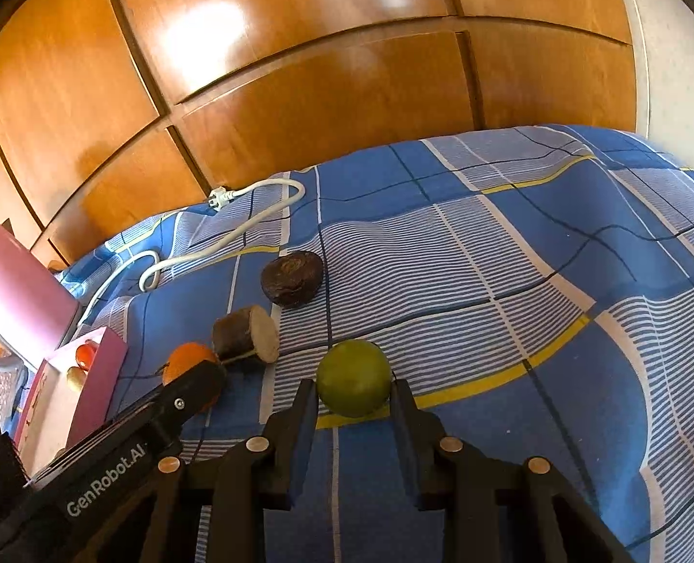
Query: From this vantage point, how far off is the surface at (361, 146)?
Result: 14.1 inches
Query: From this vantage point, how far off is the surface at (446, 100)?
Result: 12.5 inches
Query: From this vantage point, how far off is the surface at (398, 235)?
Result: 8.2 inches
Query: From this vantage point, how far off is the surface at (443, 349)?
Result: 5.3 inches
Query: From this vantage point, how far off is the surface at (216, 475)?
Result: 2.4 inches
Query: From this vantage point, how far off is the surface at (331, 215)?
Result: 9.8 inches
